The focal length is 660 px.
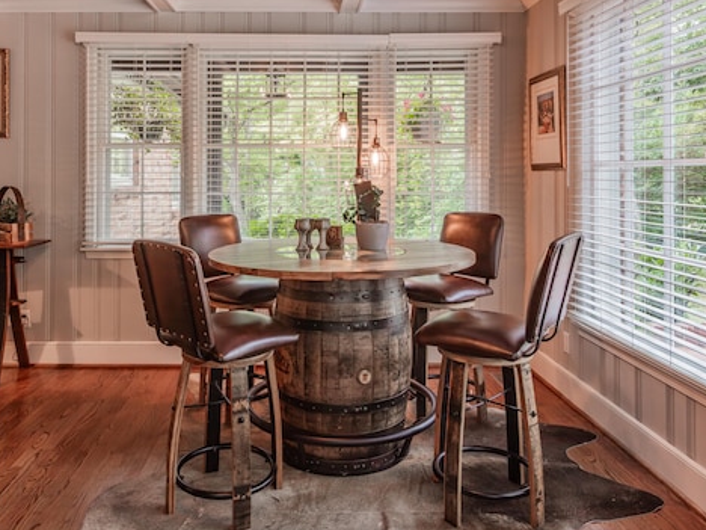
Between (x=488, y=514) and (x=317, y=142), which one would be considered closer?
(x=488, y=514)

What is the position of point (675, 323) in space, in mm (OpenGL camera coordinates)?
(1294, -237, -2636)

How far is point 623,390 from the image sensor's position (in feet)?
9.89

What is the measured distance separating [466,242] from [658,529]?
1.68m

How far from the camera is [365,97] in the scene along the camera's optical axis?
434cm

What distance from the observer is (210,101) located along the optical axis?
4318 mm

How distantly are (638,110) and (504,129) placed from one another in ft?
4.59

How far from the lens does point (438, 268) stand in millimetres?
2272

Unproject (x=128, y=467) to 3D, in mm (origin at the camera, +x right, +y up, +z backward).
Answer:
(-931, -841, -2698)

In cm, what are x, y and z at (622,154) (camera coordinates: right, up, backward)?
(128, 52, -315)

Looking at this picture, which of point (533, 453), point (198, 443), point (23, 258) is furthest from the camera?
point (23, 258)

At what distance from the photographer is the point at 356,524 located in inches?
86.8

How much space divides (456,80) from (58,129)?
260cm

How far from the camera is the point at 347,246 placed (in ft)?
9.66

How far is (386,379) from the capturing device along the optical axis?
8.30 ft

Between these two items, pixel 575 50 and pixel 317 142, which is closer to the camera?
pixel 575 50

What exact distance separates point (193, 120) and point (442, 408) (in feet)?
8.73

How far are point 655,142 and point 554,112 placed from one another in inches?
40.3

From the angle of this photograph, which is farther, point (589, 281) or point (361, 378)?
point (589, 281)

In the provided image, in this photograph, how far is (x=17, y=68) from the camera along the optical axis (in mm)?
4264

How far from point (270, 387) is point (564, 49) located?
2.56m

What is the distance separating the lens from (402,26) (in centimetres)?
429

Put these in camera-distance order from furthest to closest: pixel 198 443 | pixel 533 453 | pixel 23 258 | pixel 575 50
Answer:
pixel 23 258
pixel 575 50
pixel 198 443
pixel 533 453
